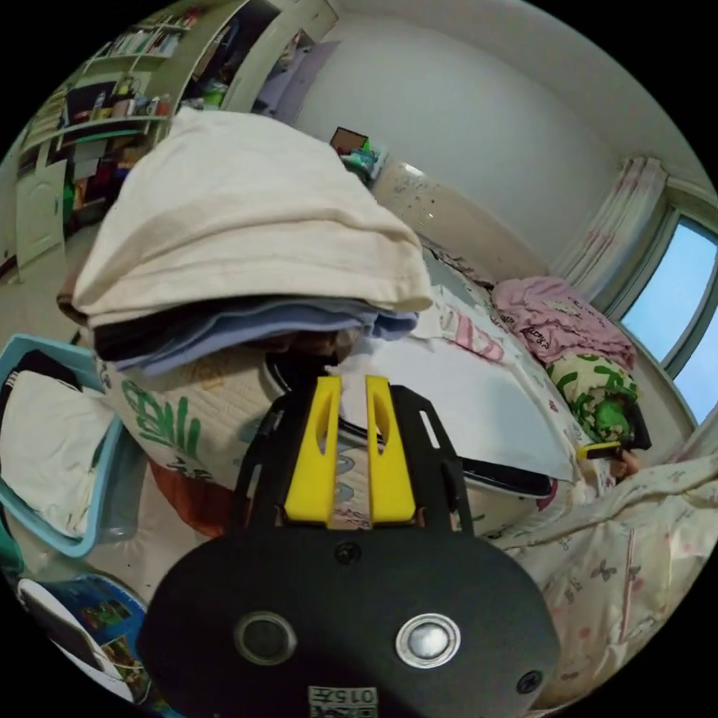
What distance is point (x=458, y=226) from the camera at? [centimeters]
196.5 cm
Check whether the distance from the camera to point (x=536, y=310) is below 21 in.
No
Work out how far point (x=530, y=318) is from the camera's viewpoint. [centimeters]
105.6 cm
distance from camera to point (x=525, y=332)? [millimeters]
1057 mm
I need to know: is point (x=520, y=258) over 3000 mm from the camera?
No
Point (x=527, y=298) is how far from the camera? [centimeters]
121.2 cm
